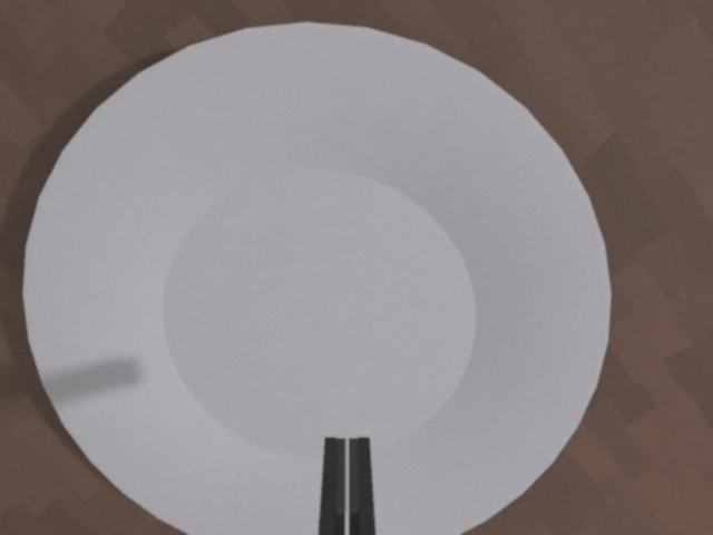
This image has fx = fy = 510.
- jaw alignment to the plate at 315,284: Left: 12 millimetres, up: 18 millimetres.
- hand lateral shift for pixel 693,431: Right: 146 millimetres.
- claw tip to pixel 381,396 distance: 79 millimetres.
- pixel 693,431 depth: 215 millimetres.
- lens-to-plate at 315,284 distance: 193 millimetres.
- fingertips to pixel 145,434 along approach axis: 67 millimetres.
